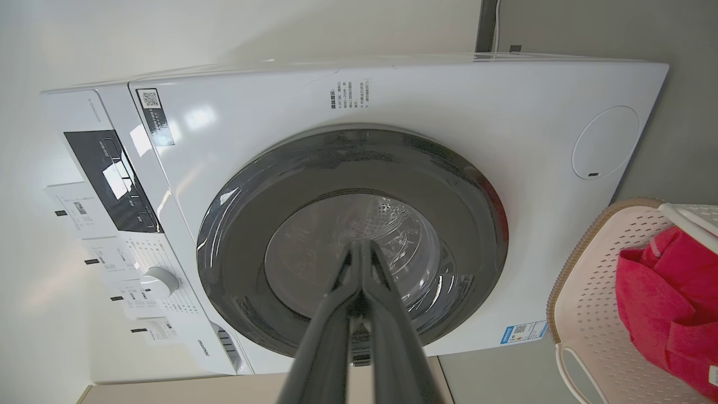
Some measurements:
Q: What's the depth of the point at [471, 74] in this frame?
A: In camera coordinates, the point at [471, 74] has a depth of 375 mm.
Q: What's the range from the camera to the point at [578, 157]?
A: Looking through the camera, the point at [578, 157] is about 453 mm away.
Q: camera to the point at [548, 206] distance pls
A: The point at [548, 206] appears at a camera distance of 494 mm.
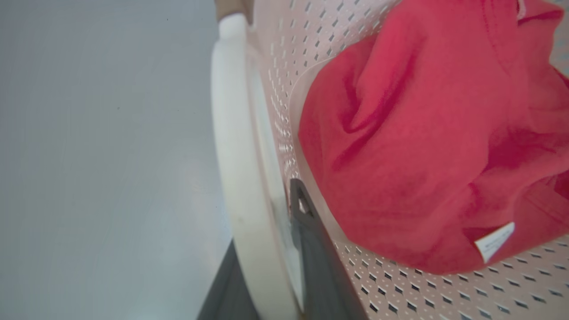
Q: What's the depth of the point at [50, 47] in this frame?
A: In camera coordinates, the point at [50, 47] has a depth of 353 mm.
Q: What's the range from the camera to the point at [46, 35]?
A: Looking through the camera, the point at [46, 35] is about 352 mm away.
